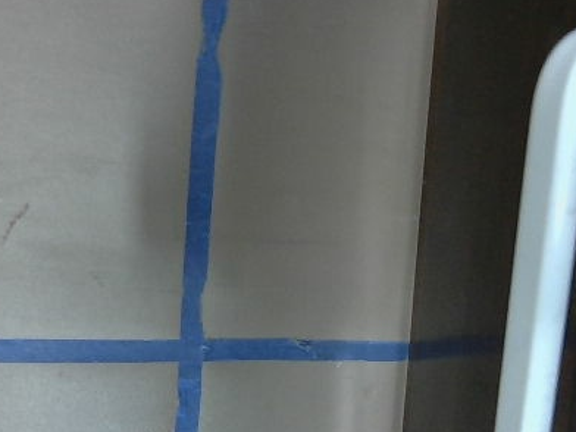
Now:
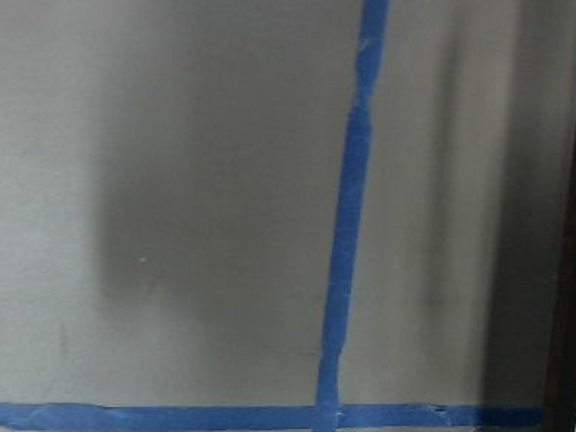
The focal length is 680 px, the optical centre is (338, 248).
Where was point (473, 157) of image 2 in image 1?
[327, 102]
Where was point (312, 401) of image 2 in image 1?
[177, 336]
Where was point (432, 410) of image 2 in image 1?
[297, 345]
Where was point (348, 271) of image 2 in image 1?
[206, 212]
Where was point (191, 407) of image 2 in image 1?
[57, 340]
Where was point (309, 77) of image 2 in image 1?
[156, 24]
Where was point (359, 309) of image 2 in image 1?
[219, 248]
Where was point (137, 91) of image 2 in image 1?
out of view
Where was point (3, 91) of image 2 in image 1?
out of view
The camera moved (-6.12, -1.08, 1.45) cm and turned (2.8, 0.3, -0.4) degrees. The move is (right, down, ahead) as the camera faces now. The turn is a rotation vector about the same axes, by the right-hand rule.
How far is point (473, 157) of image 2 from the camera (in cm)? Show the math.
Same point in image 1: (327, 102)
Lens distortion: small
With the camera's turn undone = (327, 102) rotated by (-2.8, -0.3, 0.4) degrees = (324, 136)
Disparity in x = 324 - 473 = -149 px
Pixels from centre = 324 - 338 = -14 px
Depth = (focal length * move right - pixels from centre * move ahead) / disparity = (680 * (-6.12) - (-14) * 1.45) / (-149) = (-4161.6 - (-20.3)) / (-149) = -4141.3 / (-149) = 27.8 cm
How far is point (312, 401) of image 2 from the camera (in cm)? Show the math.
Same point in image 1: (177, 336)
Lens distortion: small
With the camera's turn undone = (177, 336) rotated by (-2.8, -0.3, 0.4) degrees = (171, 369)
Disparity in x = 171 - 312 = -141 px
Pixels from centre = 171 - 338 = -167 px
Depth = (focal length * move right - pixels from centre * move ahead) / disparity = (680 * (-6.12) - (-167) * 1.45) / (-141) = (-4161.6 - (-242.15)) / (-141) = -3919.45 / (-141) = 27.8 cm
